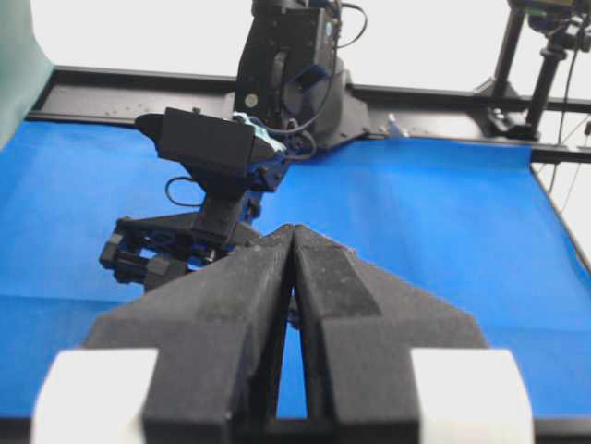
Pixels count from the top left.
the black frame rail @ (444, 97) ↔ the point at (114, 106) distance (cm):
48
